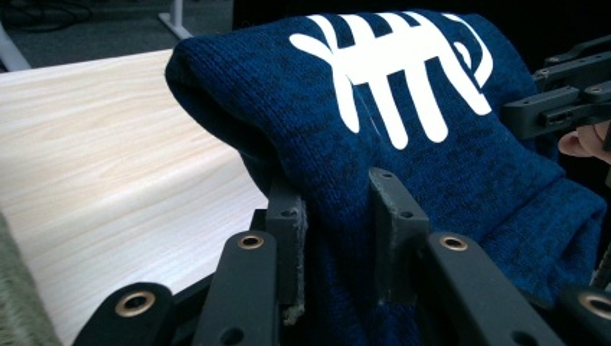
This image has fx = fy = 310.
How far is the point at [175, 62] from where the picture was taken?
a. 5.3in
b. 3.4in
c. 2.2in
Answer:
b
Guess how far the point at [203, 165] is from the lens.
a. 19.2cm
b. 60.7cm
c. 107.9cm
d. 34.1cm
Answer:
d
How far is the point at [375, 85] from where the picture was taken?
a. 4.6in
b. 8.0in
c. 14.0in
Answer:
a
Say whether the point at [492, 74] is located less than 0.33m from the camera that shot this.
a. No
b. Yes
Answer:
b
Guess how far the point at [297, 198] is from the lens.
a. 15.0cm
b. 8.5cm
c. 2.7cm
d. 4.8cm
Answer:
b
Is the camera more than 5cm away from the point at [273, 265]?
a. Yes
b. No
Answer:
a
